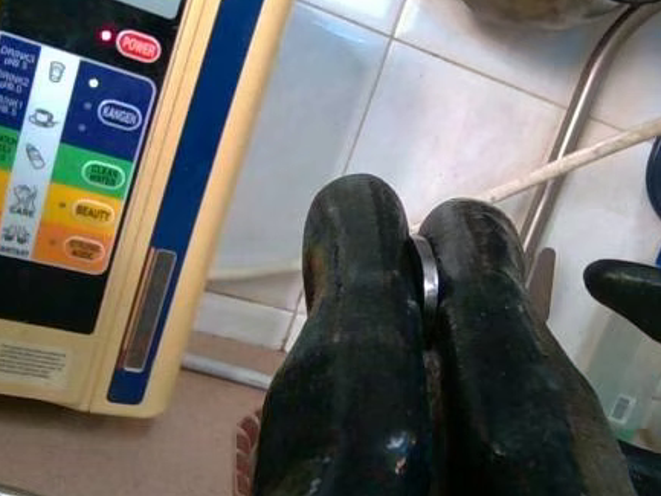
Where along the depth axis is the point at <481, 386>, counting from the camera, in centimetres? No need to be exact. Format: JSON
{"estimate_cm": 6}
quick q: the point at <486, 443> under 11 centimeters from the cam? Format: JSON
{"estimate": true}
How far back from the point at <274, 450> is the point at <99, 118> along the optical axis, in centimetres? No need to be exact. Format: JSON
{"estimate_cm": 22}
